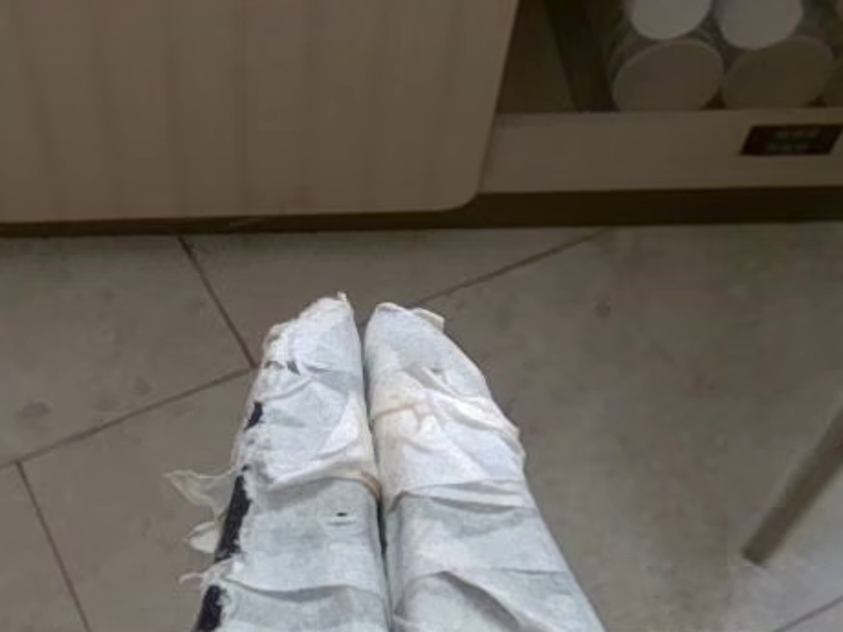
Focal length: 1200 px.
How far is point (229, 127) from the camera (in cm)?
85.1
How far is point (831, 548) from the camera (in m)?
0.831
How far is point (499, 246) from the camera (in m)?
0.982
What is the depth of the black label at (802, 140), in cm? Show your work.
Actual span ≈ 7.2 cm
Edge pixels: (744, 140), (838, 140)
Apparent span = 838 - 744 = 94 px
Distance from the camera = focal length × actual span / apparent span = 1200 × 7.2 / 94 = 91.9 cm
